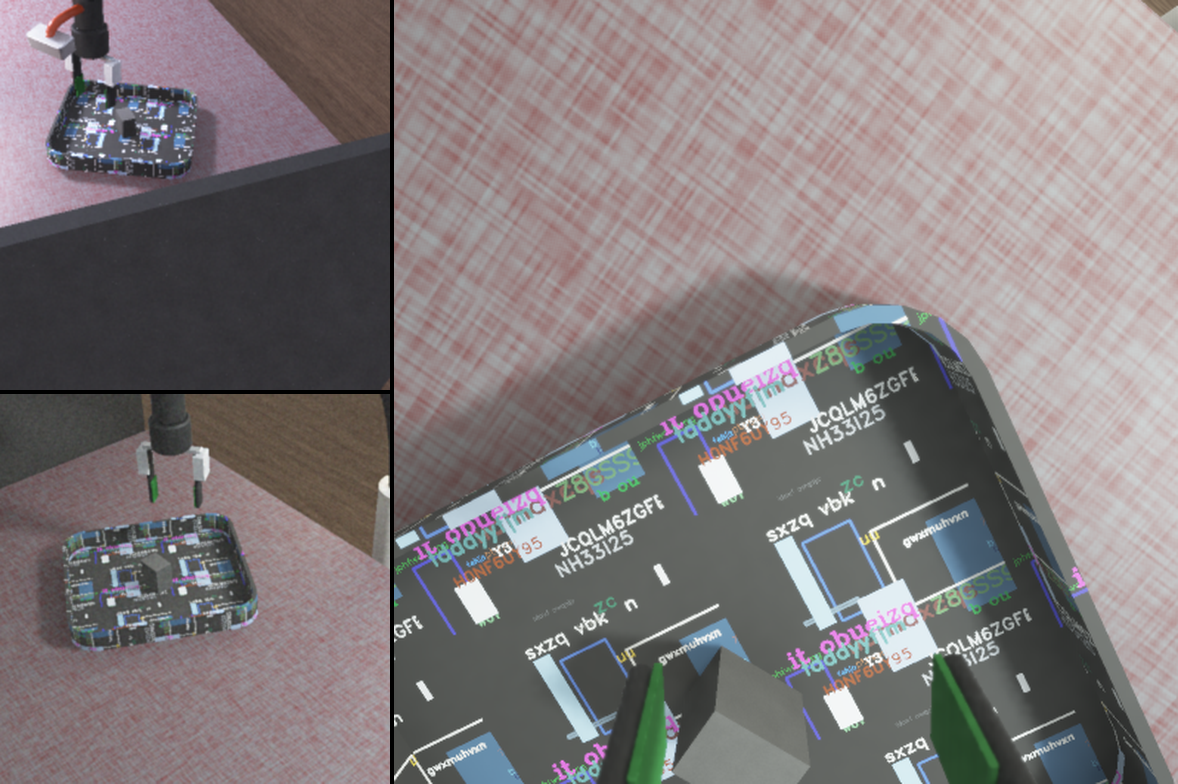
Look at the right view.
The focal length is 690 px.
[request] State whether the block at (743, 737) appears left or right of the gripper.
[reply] Left
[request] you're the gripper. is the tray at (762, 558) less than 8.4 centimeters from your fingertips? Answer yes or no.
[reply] No
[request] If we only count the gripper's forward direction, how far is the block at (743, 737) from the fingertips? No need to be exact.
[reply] 6 centimeters
